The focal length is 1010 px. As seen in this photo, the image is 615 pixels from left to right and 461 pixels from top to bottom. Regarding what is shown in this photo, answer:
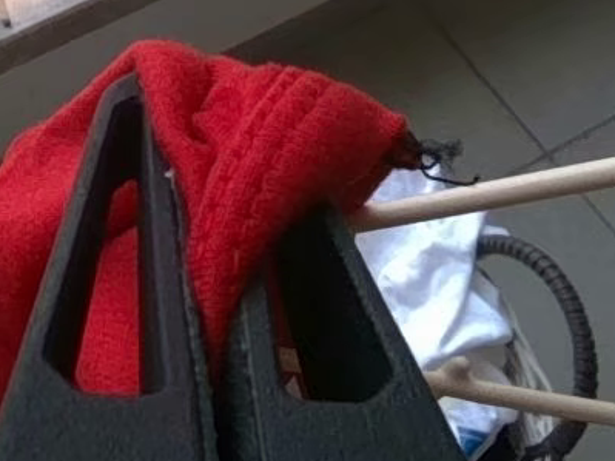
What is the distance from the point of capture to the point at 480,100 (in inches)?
45.44

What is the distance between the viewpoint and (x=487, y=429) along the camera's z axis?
0.64 metres

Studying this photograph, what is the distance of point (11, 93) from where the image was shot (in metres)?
0.88

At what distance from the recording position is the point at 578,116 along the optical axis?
115.9 cm

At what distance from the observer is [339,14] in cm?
114.1
